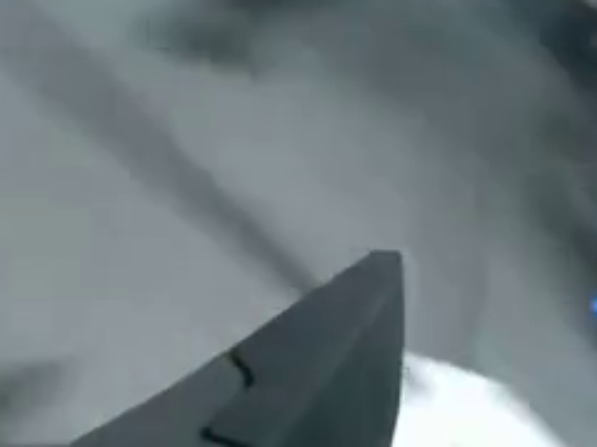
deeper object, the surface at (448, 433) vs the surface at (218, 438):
surface at (448, 433)
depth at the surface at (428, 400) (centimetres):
26.3
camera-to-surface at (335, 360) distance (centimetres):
7.6
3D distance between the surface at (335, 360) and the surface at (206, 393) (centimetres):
1.2
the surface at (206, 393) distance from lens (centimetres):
7.2
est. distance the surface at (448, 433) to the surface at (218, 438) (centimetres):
22.0
